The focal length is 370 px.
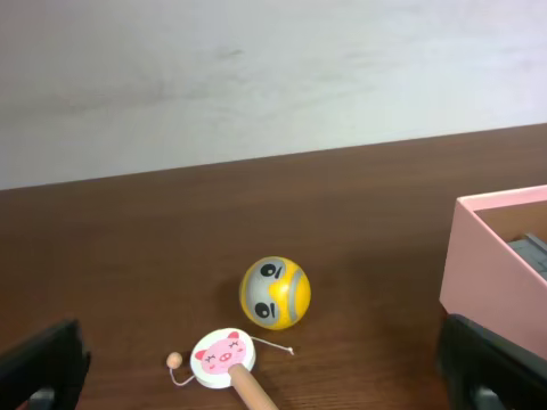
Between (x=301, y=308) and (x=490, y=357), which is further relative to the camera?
(x=301, y=308)

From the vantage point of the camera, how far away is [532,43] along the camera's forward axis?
564mm

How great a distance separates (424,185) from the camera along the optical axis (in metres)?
0.494

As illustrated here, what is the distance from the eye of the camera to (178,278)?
15.10 inches

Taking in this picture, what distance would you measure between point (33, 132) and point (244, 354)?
1.812ft

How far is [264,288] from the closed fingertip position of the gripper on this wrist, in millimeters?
188

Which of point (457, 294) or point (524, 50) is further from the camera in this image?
point (524, 50)

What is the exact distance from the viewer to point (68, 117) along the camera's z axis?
0.596 metres

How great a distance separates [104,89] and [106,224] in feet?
0.743

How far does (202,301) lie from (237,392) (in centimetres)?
11.0

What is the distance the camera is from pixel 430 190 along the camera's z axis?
0.478m

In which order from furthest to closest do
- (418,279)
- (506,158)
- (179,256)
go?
(506,158) → (179,256) → (418,279)

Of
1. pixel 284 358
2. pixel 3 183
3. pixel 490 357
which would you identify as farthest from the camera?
pixel 3 183

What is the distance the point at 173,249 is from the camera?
428 millimetres

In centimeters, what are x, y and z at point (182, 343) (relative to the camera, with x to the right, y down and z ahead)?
(-7.6, 11.6, 30.9)

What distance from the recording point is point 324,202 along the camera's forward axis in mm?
486

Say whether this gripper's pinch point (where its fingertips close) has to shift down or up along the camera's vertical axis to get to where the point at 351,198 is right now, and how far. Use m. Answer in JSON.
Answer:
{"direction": "up", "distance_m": 0.042}

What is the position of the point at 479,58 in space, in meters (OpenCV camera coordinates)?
(0.317, -0.226, 0.573)

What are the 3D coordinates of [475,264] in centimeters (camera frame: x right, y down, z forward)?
(13.9, 4.1, 25.6)

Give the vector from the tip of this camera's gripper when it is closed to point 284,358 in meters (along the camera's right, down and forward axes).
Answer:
(0.011, 0.085, 0.191)

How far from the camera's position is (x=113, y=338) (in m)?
0.322

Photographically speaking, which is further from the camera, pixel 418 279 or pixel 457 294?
pixel 418 279

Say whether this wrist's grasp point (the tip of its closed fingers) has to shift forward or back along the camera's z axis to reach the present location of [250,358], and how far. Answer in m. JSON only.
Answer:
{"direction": "forward", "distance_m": 0.181}

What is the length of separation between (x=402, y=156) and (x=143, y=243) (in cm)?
40.1

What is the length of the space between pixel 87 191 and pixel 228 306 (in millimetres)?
395

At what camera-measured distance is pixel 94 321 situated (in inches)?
13.50

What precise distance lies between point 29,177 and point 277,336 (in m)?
0.578
